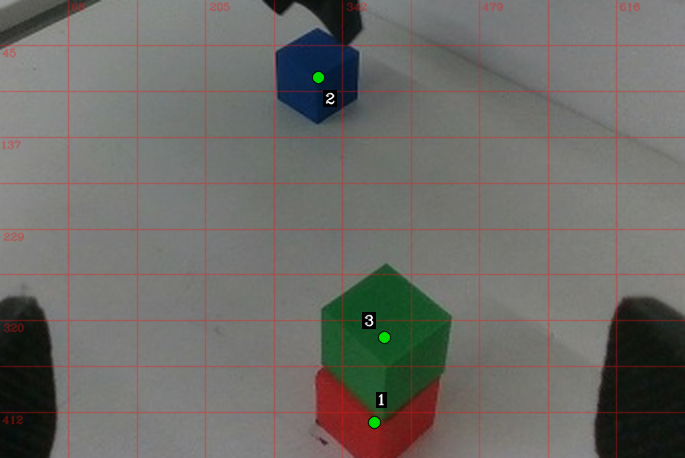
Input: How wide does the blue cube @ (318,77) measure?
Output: 6.9 centimetres
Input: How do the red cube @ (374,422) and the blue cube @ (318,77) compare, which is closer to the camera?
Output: the red cube
